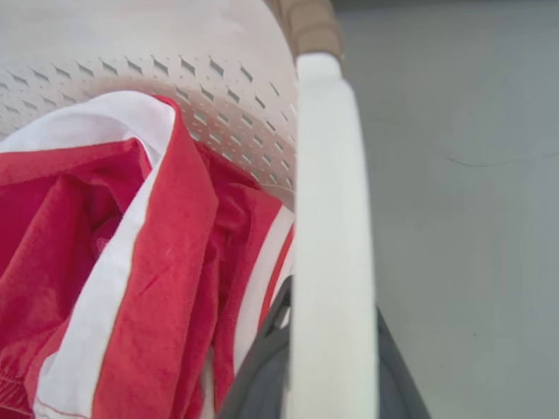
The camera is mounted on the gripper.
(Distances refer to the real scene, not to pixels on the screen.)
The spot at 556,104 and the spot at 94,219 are 27.6 centimetres apart.
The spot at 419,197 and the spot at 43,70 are 21.2 centimetres apart.
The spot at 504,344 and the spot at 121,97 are 24.0 centimetres apart.
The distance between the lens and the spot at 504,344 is 18.5 centimetres.
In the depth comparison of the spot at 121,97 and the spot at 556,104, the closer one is the spot at 121,97.
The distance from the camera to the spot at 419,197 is 21.5 centimetres.
